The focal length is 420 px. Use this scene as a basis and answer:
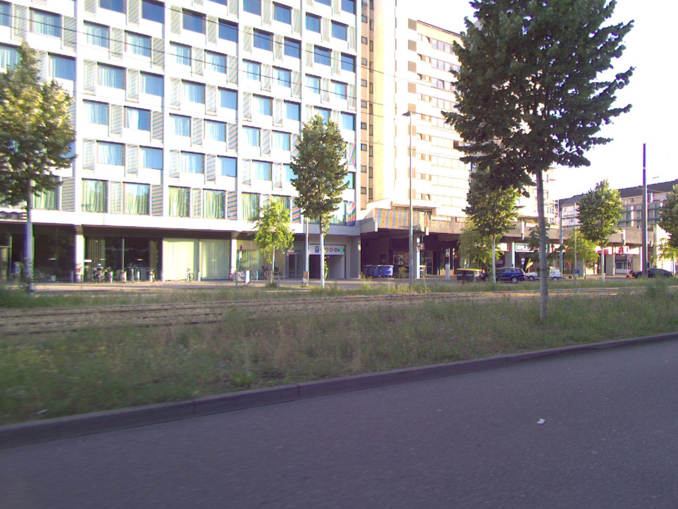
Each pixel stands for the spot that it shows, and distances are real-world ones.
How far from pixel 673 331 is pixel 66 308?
13.6m

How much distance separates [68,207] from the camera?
32.2m

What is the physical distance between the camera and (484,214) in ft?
74.8

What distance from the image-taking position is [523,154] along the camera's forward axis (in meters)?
8.38

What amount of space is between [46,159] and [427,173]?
5258 centimetres

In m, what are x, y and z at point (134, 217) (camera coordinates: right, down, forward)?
(-15.64, -2.70, 33.91)

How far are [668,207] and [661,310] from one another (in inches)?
1147

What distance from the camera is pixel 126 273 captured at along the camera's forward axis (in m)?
35.7

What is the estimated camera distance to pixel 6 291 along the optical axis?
12513mm

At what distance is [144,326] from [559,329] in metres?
7.21

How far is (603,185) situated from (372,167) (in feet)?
110

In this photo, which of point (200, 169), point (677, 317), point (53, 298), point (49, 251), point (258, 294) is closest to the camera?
point (677, 317)

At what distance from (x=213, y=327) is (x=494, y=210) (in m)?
17.8

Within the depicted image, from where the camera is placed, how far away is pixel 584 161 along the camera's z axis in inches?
291

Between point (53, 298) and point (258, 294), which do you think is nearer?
point (53, 298)

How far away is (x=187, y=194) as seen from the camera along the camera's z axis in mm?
35955

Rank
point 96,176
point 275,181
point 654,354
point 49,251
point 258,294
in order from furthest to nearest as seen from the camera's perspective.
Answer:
point 49,251 → point 275,181 → point 96,176 → point 258,294 → point 654,354

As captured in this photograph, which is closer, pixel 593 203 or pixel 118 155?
pixel 593 203

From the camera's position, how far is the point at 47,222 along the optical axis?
33584 mm

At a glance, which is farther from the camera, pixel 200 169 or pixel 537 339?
pixel 200 169

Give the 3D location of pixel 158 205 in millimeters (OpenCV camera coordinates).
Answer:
(-14258, -3714, 34859)

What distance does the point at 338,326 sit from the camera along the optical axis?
7434 mm

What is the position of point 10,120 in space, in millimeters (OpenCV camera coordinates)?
(-9487, -3738, 13092)
